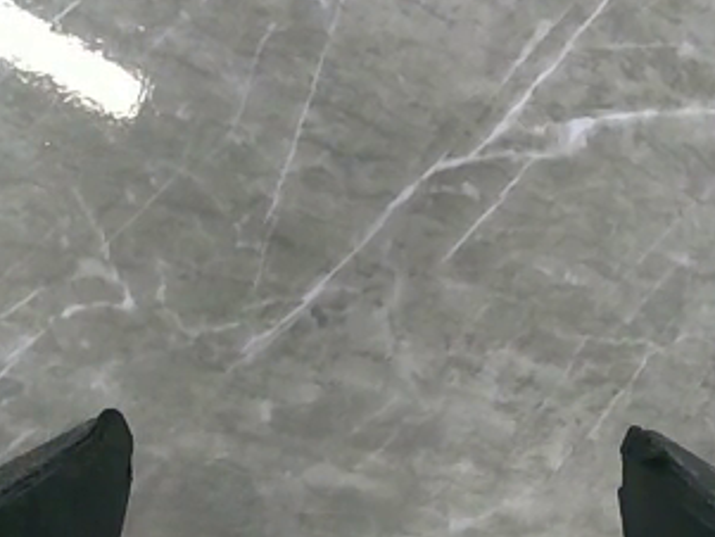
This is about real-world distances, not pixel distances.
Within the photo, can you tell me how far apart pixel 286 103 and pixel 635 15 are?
159mm

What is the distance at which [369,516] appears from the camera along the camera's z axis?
1.199ft

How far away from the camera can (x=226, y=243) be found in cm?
34.2

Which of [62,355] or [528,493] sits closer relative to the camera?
[62,355]

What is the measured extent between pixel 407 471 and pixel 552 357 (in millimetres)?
79

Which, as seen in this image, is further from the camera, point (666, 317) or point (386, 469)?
point (666, 317)

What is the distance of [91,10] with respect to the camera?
0.324 meters

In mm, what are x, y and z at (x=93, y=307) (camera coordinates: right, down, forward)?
(-91, 14, 328)

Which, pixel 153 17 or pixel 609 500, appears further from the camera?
pixel 609 500

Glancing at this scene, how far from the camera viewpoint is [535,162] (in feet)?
1.257

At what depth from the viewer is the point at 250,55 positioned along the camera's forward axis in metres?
0.343

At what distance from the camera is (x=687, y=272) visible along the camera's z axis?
0.411 meters

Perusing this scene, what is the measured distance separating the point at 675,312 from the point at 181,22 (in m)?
0.242

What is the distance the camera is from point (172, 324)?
337 millimetres

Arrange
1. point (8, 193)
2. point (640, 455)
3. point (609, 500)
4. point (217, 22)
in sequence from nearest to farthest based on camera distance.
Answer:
point (640, 455) < point (8, 193) < point (217, 22) < point (609, 500)

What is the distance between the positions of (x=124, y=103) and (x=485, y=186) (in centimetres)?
14.2

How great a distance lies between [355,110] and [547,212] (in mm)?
92

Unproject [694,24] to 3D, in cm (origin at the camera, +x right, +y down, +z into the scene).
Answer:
(14.8, -10.6, 40.7)

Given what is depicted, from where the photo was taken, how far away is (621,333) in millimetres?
401

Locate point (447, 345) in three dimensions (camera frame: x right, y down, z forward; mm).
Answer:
(37, 31, 374)

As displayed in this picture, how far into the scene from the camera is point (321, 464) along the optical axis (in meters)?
0.358

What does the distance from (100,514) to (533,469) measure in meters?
0.281

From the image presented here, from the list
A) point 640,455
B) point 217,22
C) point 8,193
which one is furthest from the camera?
point 217,22
